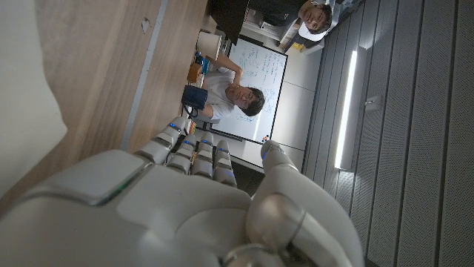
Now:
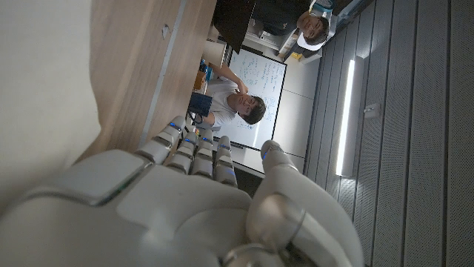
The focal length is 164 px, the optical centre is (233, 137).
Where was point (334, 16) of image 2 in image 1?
[337, 4]
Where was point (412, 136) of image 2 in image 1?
[413, 129]
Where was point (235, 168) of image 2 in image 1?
[231, 162]
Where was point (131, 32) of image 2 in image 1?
[102, 28]
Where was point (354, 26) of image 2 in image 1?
[358, 15]
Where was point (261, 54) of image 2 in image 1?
[261, 44]
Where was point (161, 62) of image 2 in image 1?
[143, 57]
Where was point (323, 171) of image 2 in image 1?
[322, 164]
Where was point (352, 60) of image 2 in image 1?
[355, 51]
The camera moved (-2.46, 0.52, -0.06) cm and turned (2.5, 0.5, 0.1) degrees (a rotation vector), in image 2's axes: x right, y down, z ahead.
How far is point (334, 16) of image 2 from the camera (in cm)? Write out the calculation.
In image 1: (337, 4)
Lens distortion: small, but non-square pixels can throw off triangulation
Depth: about 211.1 cm
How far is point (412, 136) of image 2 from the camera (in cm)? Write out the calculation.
In image 1: (413, 129)
Lens distortion: small
Without the rotation = (413, 129) rotated by (-2.5, -0.5, -0.1) degrees = (410, 136)
Disparity in x = 410 - 412 = -2 px, too small to triangulate
Depth: about 123.0 cm
